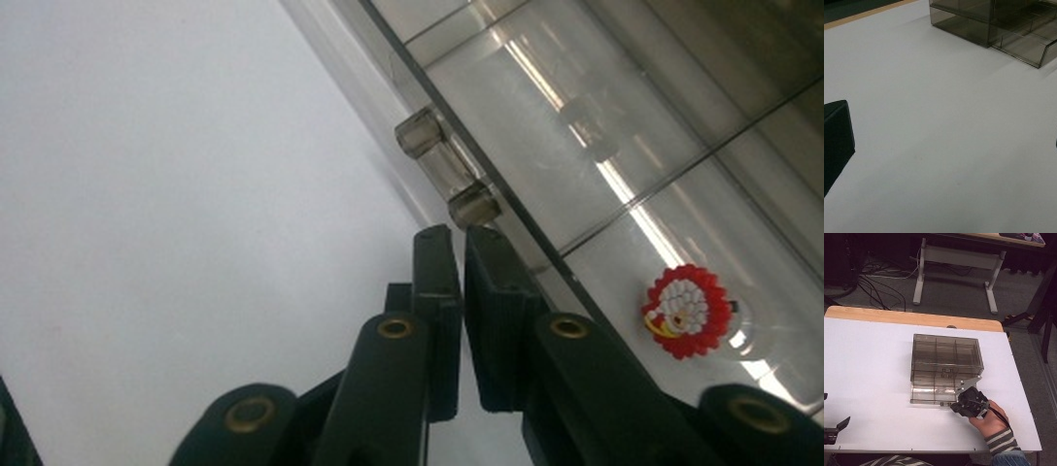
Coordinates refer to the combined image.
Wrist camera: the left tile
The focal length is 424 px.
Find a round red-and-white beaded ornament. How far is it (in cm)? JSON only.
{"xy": [684, 313], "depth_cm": 11.0}
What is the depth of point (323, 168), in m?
0.132
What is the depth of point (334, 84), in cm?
13.6
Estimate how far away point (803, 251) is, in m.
0.123
